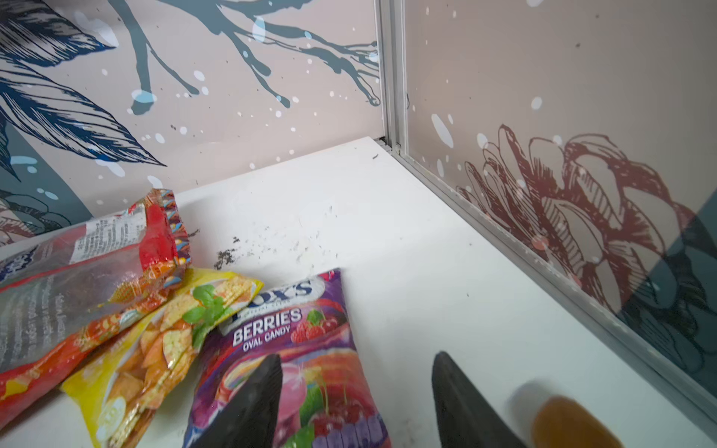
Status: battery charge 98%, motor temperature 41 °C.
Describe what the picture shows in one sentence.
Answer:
Three colourful packets lie on a white surface in front of pale walls decorated with leaf and flower patterns, with two dark gripper fingers at the bottom edge.
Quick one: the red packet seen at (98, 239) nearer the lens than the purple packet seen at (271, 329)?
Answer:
No
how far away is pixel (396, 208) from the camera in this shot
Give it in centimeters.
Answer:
33.2 centimeters
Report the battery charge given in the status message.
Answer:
98%
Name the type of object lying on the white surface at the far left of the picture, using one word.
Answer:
Packet
